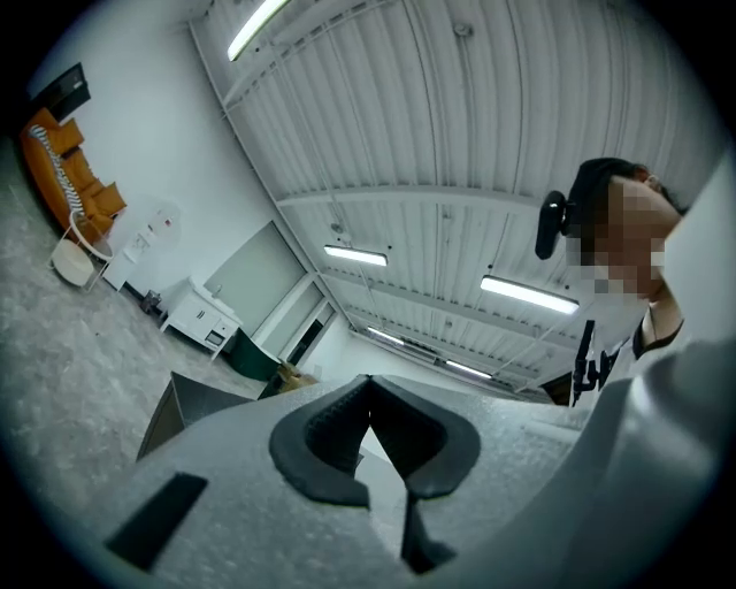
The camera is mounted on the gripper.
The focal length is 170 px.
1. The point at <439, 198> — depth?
55.4 in
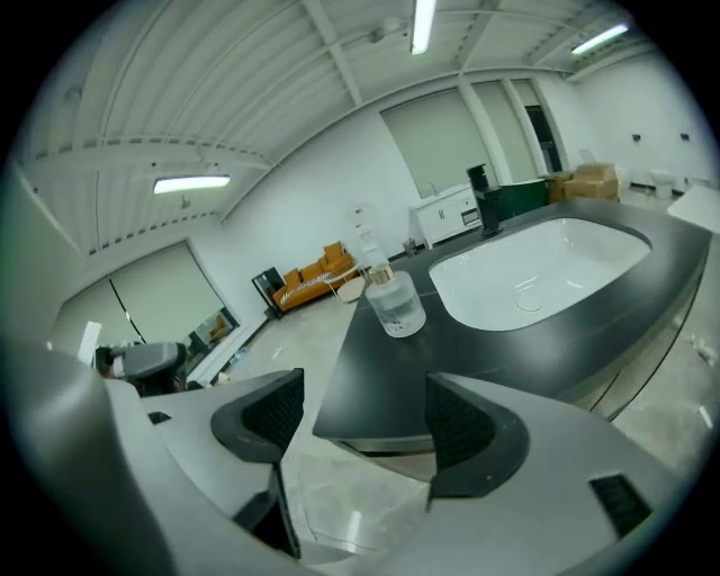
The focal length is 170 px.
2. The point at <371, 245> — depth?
111.6 in
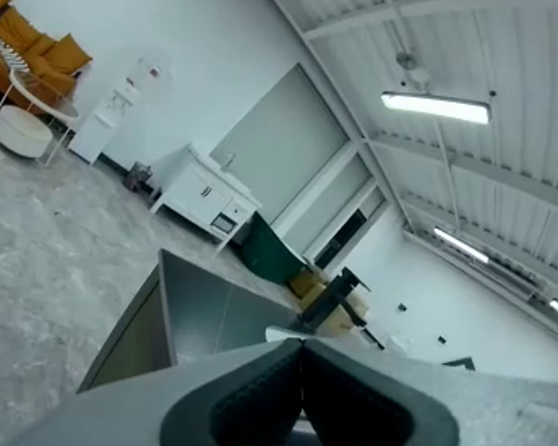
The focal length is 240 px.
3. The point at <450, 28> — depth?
53.0 in
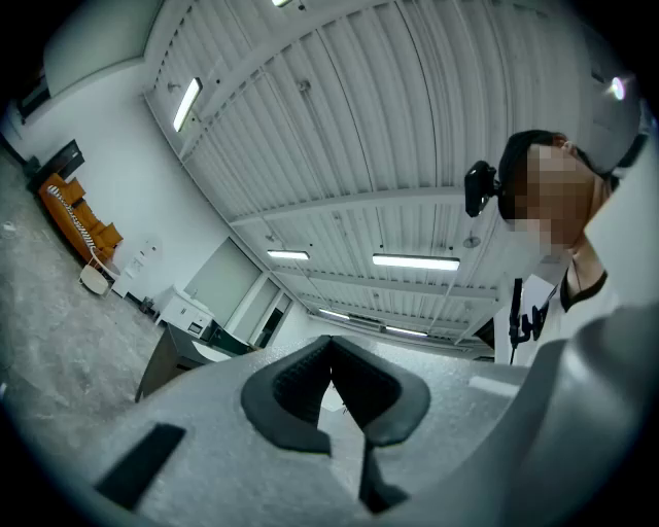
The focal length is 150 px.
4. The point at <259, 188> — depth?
94.3 in
